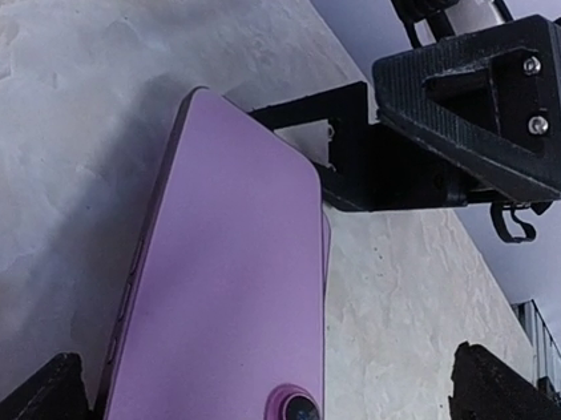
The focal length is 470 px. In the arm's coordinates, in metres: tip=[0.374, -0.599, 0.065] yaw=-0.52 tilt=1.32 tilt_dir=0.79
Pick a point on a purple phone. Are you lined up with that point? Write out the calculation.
Purple phone: pixel (213, 382)
Going straight down, the gripper lands at: (207, 394)
Gap right in the image ≈ 0.001 m
Gap up in the image ≈ 0.004 m
Image right, in the arm's axes = (cos(yaw), sin(yaw)) = (cos(-0.52), sin(-0.52)) = (0.868, -0.497)
Image up, in the arm's axes = (-sin(yaw), cos(yaw)) = (0.497, 0.868)
Move = gap right * image right + gap up * image up = 0.001 * (0.868, -0.497) + 0.004 * (0.497, 0.868) = (0.003, 0.003) m
Target = tip + move = (0.374, -0.599) + (0.003, 0.003) = (0.377, -0.596) m
Length of the move = sqrt(0.003^2 + 0.003^2) = 0.004 m
Lined up (within 0.02 m)? 0.004 < 0.02, so yes
